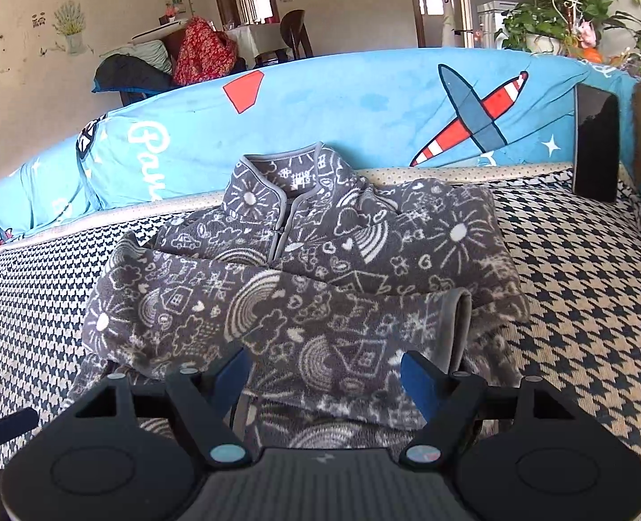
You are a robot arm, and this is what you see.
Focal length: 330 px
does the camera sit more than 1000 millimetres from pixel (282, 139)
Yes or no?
no
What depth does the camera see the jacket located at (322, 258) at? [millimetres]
289
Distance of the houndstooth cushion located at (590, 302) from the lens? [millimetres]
206
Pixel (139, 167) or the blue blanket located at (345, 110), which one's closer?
blue blanket located at (345, 110)
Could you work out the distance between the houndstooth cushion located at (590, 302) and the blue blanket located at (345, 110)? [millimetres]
349
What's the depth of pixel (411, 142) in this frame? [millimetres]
394
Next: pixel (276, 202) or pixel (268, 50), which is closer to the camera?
pixel (276, 202)
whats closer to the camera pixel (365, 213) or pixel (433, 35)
pixel (365, 213)
